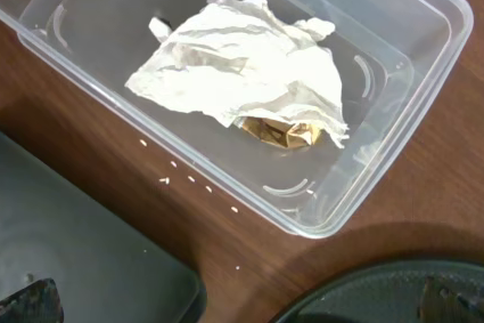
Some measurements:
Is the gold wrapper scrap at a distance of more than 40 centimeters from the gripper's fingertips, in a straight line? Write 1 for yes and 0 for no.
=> 0
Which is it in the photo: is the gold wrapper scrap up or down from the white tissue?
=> down
